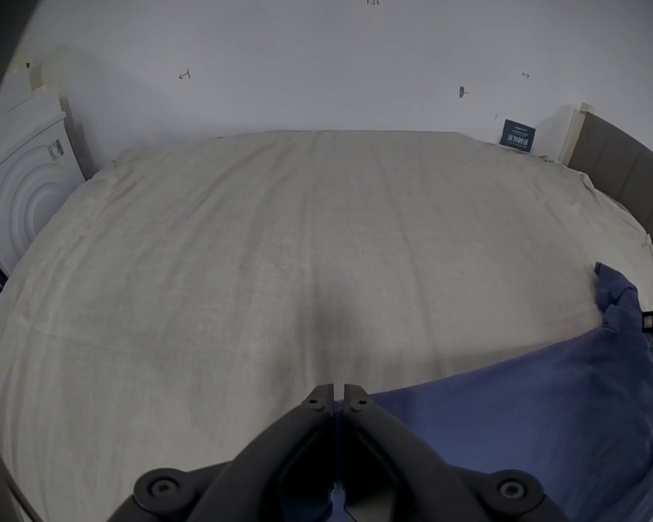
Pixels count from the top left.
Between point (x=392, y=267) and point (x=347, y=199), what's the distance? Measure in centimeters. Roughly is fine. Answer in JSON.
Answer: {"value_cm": 16}
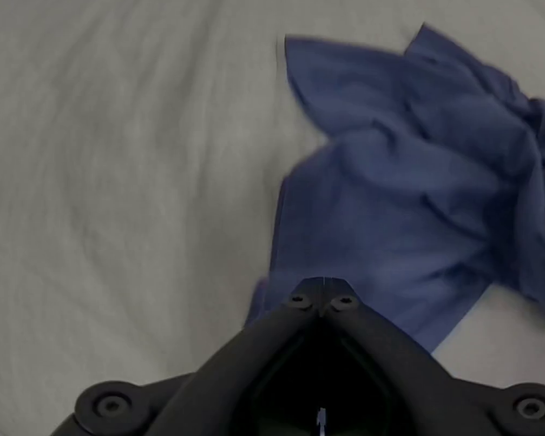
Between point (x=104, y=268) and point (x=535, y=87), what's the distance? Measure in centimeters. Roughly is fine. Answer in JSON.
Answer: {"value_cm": 48}
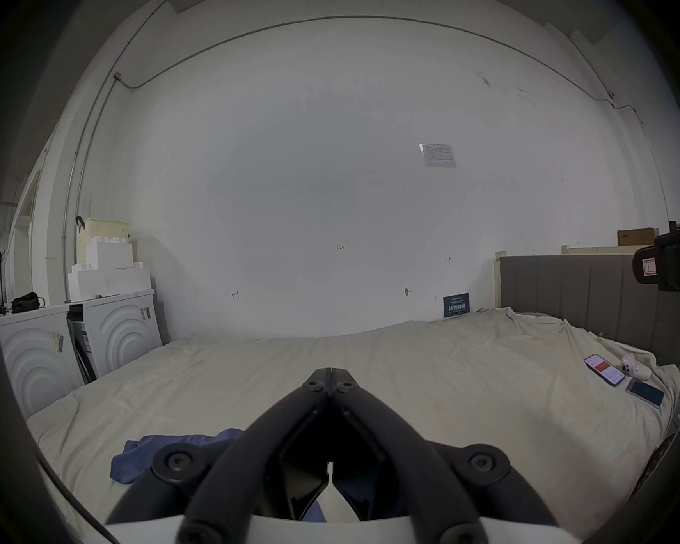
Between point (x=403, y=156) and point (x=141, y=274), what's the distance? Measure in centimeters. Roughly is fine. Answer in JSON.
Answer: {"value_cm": 180}
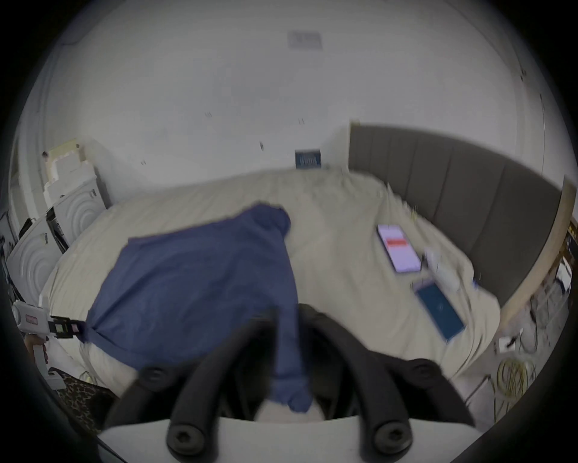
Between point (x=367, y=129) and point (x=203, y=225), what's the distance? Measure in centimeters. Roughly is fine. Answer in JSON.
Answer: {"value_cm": 88}
